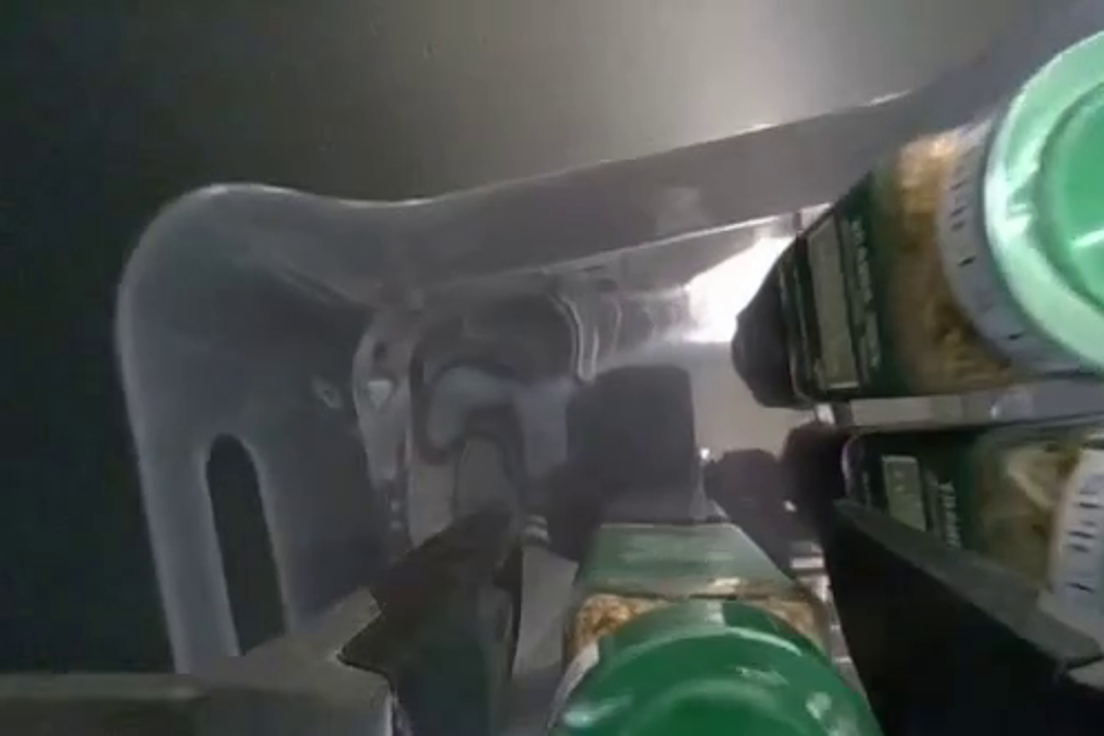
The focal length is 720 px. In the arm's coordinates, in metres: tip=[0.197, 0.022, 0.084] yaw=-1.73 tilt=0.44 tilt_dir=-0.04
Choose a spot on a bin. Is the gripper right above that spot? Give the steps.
Bin: at (801, 174)
Where the gripper would land: (666, 496)
Gap right in the picture ≈ 0.037 m
Gap up in the picture ≈ 0.090 m
Picture right, in the arm's axes = (cos(yaw), sin(yaw)) = (cos(-1.73), sin(-1.73)) = (-0.159, -0.987)
Picture up, in the arm's axes = (-sin(yaw), cos(yaw)) = (0.987, -0.159)
Move = gap right * picture right + gap up * picture up = 0.037 * (-0.159, -0.987) + 0.090 * (0.987, -0.159) = (0.083, -0.051) m
Target = tip + move = (0.197, 0.022) + (0.083, -0.051) = (0.280, -0.029) m
Length of the move = sqrt(0.083^2 + (-0.051)^2) = 0.097 m
Lined up (within 0.02 m)? 0.097 >= 0.02, so no
